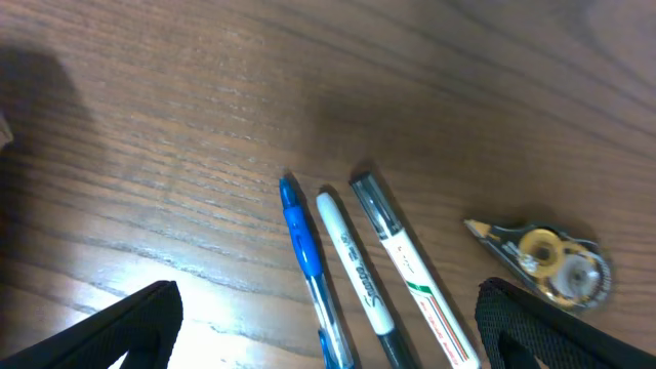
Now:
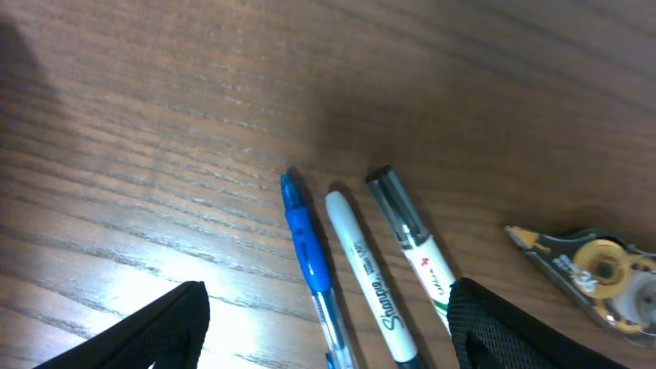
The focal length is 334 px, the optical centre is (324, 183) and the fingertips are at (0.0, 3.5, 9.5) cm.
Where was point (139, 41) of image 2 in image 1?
[161, 70]
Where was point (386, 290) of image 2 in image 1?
[368, 274]
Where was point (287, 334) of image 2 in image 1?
[285, 315]
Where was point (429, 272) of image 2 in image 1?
[403, 257]
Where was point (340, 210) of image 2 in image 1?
[329, 209]
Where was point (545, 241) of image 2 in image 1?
[496, 231]
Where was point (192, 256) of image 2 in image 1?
[204, 250]
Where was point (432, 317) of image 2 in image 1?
[406, 297]
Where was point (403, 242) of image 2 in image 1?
[381, 233]
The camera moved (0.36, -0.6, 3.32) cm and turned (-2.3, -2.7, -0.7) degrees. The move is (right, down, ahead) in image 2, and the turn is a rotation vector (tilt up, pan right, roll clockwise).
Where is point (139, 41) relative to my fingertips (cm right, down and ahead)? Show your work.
In image 1: (161, 70)
Lens distortion: small
Corrected for the turn = (161, 70) rotated by (2.3, 2.7, 0.7) degrees = (179, 56)
Parallax in x = 179 − 139 = 40 px
Pixels from centre = 179 − 324 = -145 px
Depth = (focal length × move right − pixels from centre × move ahead) ÷ parallax = (334 × 0.36 − (-145) × 3.32) ÷ 40 = (120.24 − (-481.4)) ÷ 40 = 601.64 ÷ 40 = 15.0 cm
Right of the camera = (x − centre x) × depth ÷ focal length = (139 − 324) × 15.0 ÷ 334 = -8.3 cm
Down from the camera = (y − centre y) × depth ÷ focal length = (41 − 183) × 15.0 ÷ 334 = -6.4 cm
From the fingertips = (right, down, depth) − fingertips = (-8.3, -6.4, 15.0) − (0.0, 3.5, 9.5) = (-8.3, -9.9, 5.5) cm
Would closing now pinch that exact spot? no
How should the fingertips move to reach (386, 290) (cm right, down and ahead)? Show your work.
In image 1: (368, 274)
Lens distortion: small
Corrected for the turn = (368, 274) rotated by (2.3, 2.7, 0.7) degrees = (383, 261)
Parallax in y = 261 − 290 = -29 px
Pixels from centre = 261 − 183 = 78 px
Depth = (focal length × move down − pixels from centre × move ahead) ÷ parallax = (334 × (-0.6) − 78 × 3.32) ÷ (-29) = (-200.4 − 258.96) ÷ (-29) = -459.36 ÷ (-29) = 15.8 cm
Right of the camera = (x − centre x) × depth ÷ focal length = (386 − 324) × 15.8 ÷ 334 = 2.9 cm
Down from the camera = (y − centre y) × depth ÷ focal length = (290 − 183) × 15.8 ÷ 334 = 5.1 cm
From the fingertips = (right, down, depth) − fingertips = (2.9, 5.1, 15.8) − (0.0, 3.5, 9.5) = (2.9, 1.6, 6.3) cm
Would closing now pinch that exact spot? no
